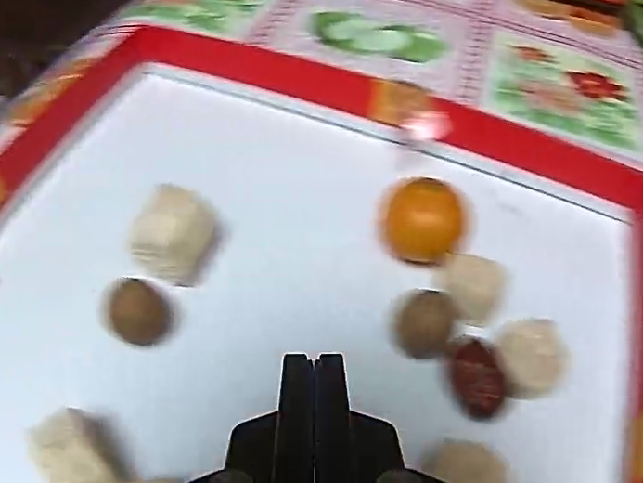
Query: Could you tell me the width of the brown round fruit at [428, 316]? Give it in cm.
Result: Best guess: 2.0 cm.
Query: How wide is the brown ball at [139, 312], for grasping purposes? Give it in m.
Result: 0.023 m wide.
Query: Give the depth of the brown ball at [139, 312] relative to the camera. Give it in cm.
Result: 17.3 cm, roughly.
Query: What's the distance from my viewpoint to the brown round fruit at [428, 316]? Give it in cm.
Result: Close to 17.8 cm.
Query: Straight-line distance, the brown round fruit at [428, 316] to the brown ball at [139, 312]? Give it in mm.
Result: It's about 91 mm.
